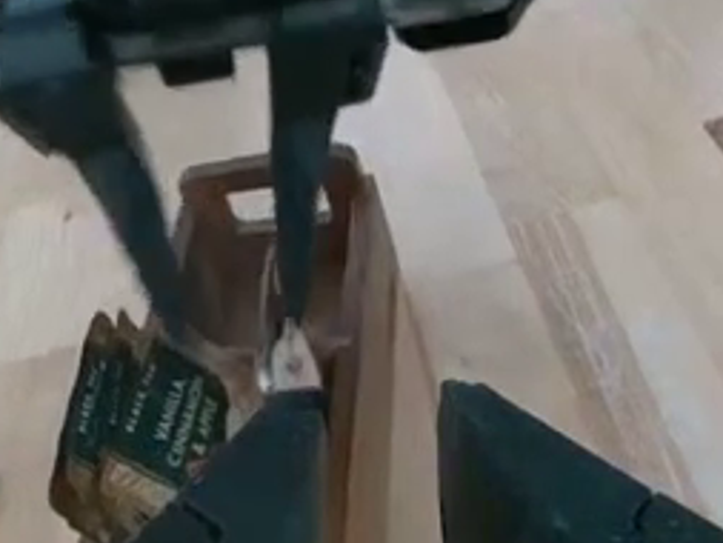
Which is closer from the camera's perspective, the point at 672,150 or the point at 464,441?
the point at 464,441

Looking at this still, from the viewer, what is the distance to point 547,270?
1.191 ft

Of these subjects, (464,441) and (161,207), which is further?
(161,207)

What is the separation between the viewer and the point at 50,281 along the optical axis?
0.42 meters

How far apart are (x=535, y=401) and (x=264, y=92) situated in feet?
0.84

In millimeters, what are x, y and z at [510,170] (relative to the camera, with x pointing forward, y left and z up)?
(412, -64, 45)

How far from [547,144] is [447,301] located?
10.0cm

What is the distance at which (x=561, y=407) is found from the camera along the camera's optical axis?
318 mm

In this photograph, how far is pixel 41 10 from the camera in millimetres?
213

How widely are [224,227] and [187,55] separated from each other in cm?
11.4

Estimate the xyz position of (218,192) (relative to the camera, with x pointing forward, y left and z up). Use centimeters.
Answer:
(33.5, 5.3, 2.9)

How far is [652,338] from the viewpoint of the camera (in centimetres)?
33.0

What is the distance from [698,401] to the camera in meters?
0.31

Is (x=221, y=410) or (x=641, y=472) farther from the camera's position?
(x=641, y=472)

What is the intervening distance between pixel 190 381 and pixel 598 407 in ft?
0.47

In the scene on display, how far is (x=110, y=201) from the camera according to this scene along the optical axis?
0.22 m

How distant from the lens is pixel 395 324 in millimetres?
360

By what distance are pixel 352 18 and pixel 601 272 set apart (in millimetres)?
175

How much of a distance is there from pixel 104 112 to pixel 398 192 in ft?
0.70

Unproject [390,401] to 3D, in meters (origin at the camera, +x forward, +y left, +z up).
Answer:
(0.325, -0.009, -0.045)

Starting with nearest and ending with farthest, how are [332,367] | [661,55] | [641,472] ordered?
[332,367] < [641,472] < [661,55]

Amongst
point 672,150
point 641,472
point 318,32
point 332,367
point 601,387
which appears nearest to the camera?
point 318,32

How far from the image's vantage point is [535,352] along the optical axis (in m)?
0.34
